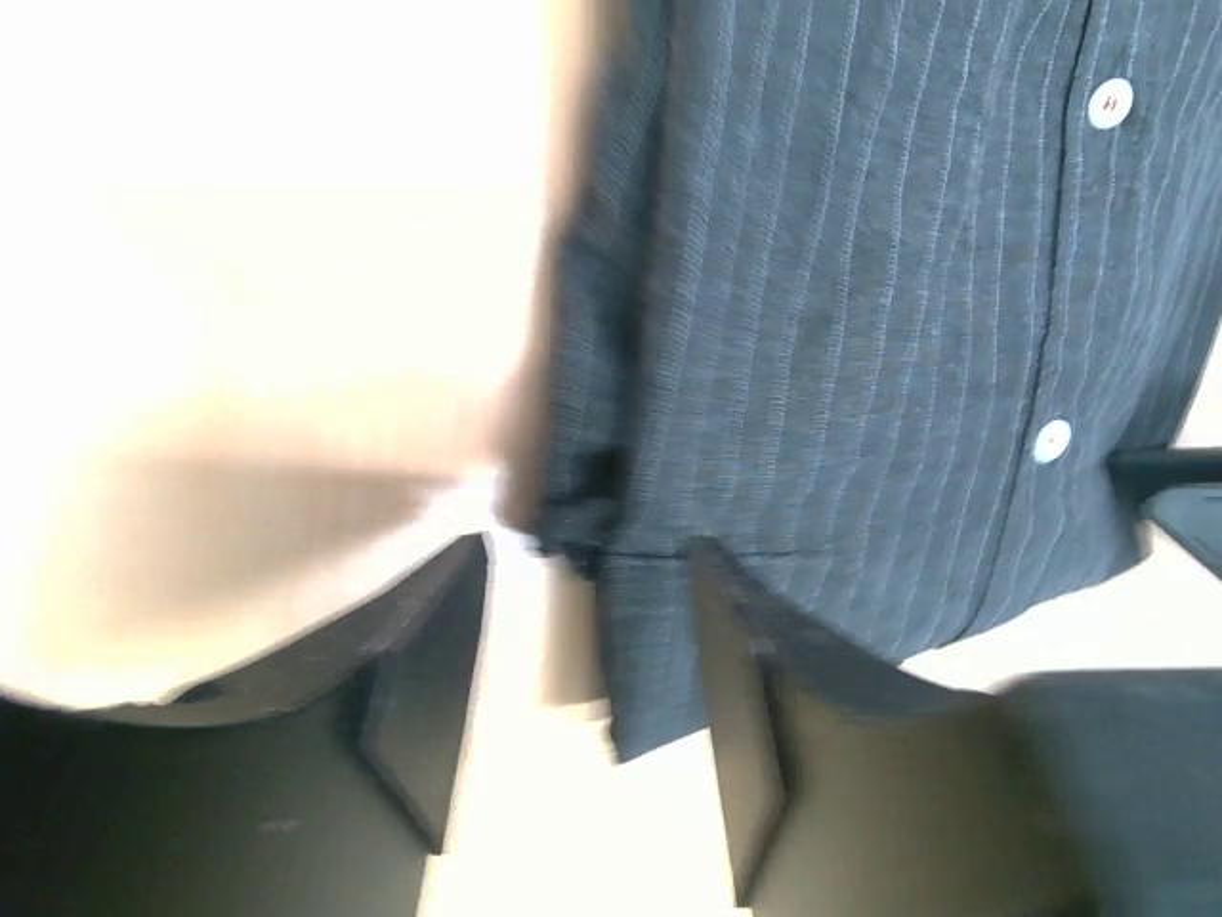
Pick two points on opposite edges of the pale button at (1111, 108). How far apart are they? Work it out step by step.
True size ≈ 1.2 cm
Opposite edges: (1111, 79), (1111, 128)
Size in pixels = 128 − 79 = 49 px
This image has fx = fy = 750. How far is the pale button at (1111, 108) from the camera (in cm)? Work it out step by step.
Distance = focal length × true size ÷ size in pixels = 750 × 1.2 ÷ 49 = 18.4 cm
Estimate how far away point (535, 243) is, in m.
0.155
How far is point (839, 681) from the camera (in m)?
0.077
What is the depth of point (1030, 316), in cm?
19.7
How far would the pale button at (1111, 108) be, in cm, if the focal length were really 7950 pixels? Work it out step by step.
Distance = focal length × true size ÷ size in pixels = 7950 × 1.2 ÷ 49 = 194.7 cm
